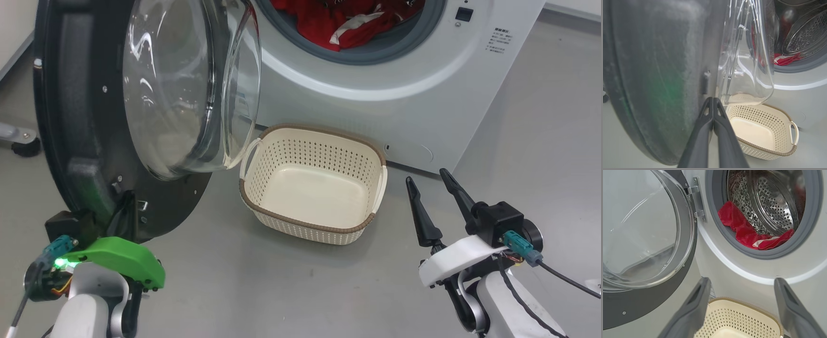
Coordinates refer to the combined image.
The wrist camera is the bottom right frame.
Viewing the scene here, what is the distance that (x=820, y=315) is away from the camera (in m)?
0.377

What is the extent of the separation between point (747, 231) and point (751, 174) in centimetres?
34.5

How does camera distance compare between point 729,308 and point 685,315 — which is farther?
point 729,308

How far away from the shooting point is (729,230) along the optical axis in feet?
1.806

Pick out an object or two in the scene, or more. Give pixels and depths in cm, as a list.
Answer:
- clothes [749, 236]: 55.5 cm
- steel drum [775, 198]: 72.5 cm

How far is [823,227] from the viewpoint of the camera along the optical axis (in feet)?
1.067

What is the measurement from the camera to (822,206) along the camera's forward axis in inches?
12.44

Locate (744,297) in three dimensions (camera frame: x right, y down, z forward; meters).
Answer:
(0.108, 0.160, 0.576)

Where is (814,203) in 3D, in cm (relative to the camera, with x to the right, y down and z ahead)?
(20.2, -10.4, 32.4)

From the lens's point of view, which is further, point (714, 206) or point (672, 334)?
point (714, 206)

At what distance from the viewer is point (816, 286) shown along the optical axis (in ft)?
1.181

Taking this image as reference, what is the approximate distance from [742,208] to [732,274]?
33.7cm

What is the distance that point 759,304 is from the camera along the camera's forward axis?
534 mm

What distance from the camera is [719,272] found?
0.615 meters

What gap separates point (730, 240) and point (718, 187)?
16.0 cm

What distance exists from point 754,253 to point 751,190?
0.412 metres

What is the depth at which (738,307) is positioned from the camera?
1.810ft

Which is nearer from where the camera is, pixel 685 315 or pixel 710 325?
pixel 685 315
